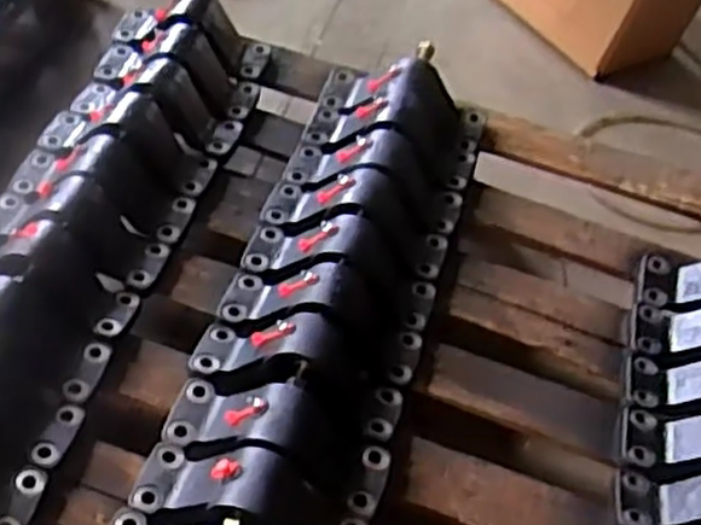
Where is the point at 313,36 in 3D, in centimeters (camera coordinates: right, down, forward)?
(-7.7, -39.2, 161.3)

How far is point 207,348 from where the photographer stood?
3.029ft

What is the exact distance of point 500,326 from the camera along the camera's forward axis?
1.05 metres

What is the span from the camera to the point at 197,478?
2.599ft

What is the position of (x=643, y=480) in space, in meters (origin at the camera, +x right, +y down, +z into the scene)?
(0.291, 0.227, 0.934)

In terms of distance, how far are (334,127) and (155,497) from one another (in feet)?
1.98

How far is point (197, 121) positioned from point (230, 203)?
11.7cm

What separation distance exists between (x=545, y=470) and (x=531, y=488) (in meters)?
0.06

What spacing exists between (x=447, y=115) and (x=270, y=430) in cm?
59.8

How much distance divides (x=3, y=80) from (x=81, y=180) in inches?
17.59

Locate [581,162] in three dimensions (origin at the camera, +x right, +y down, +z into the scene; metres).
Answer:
(0.306, -0.130, 1.308)

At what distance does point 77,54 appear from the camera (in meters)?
1.43

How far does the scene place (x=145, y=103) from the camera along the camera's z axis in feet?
3.60

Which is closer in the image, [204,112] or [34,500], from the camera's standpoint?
[34,500]

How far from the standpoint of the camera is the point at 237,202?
1.15m

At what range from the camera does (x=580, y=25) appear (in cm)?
160.0

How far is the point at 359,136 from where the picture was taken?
44.37 inches

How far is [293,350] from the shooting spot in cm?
87.9

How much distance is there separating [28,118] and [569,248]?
0.81 meters
